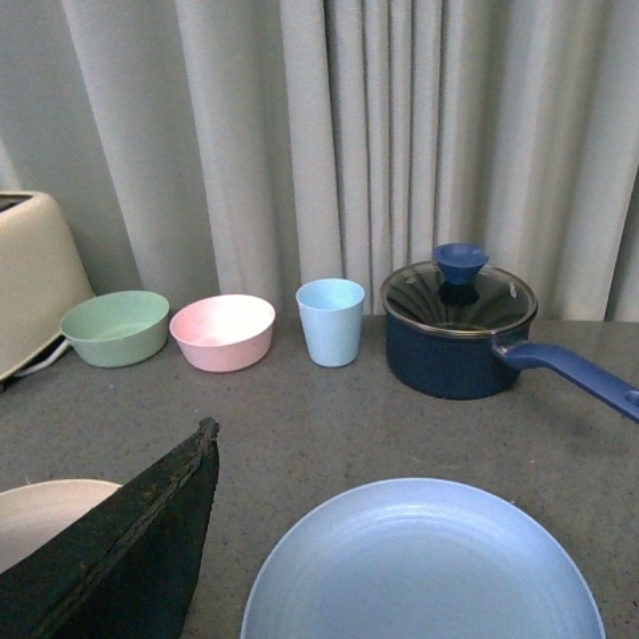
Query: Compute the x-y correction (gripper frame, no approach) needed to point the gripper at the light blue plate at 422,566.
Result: Right by 0.6 in / down by 10.5 in.
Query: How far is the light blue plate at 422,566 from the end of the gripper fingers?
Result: 12.3 in.
